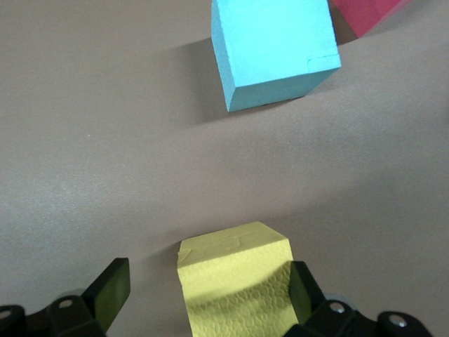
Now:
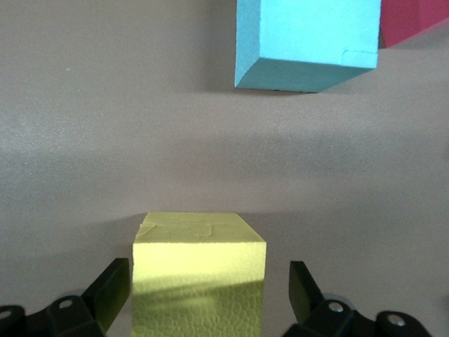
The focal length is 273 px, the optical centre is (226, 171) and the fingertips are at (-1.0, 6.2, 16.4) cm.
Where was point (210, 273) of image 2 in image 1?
[248, 277]
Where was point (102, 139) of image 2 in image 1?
[128, 185]
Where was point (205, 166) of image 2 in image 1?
[220, 186]
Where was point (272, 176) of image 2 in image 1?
[282, 181]
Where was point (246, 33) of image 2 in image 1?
[223, 67]
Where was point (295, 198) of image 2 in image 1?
[308, 195]
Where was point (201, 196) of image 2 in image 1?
[223, 214]
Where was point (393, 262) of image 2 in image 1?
[424, 235]
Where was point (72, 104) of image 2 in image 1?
[98, 163]
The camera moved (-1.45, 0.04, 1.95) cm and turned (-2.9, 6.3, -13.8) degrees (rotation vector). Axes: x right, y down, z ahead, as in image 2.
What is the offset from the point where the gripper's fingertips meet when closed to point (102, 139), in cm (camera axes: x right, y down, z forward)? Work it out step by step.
In image 1: (128, 185)
Lens distortion: small
Without the rotation = (128, 185) rotated by (2.9, -6.3, 13.8) degrees = (94, 143)
Disparity in x = 94 - 102 = -8 px, too small to triangulate
Estimated depth ~ 17.1 cm
Right of the camera = (x - centre x) * depth / focal length = (102 - 226) * 17.1 / 273 = -7.8 cm
Down from the camera = (y - centre y) * depth / focal length = (139 - 171) * 17.1 / 273 = -2.0 cm
Offset = (right, down, depth) - fingertips = (-7.8, -2.0, 17.1) - (-1.0, 6.2, 16.4) = (-6.8, -8.2, 0.7) cm
Between the fingers? no
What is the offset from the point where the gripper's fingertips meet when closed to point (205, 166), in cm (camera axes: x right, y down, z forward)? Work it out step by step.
In image 1: (220, 186)
Lens distortion: small
Without the rotation = (220, 186) rotated by (2.9, -6.3, 13.8) degrees = (188, 167)
Disparity in x = 188 - 205 = -17 px
Pixels from centre = 188 - 226 = -38 px
Depth = (focal length * move right - pixels from centre * move ahead) / disparity = (273 * (-1.45) - (-38) * 1.95) / (-17) = (-395.85 - (-74.1)) / (-17) = -321.75 / (-17) = 18.9 cm
Right of the camera = (x - centre x) * depth / focal length = (205 - 226) * 18.9 / 273 = -1.5 cm
Down from the camera = (y - centre y) * depth / focal length = (166 - 171) * 18.9 / 273 = -0.3 cm
Offset = (right, down, depth) - fingertips = (-1.5, -0.3, 18.9) - (-1.0, 6.2, 16.4) = (-0.5, -6.5, 2.5) cm
Between the fingers? no
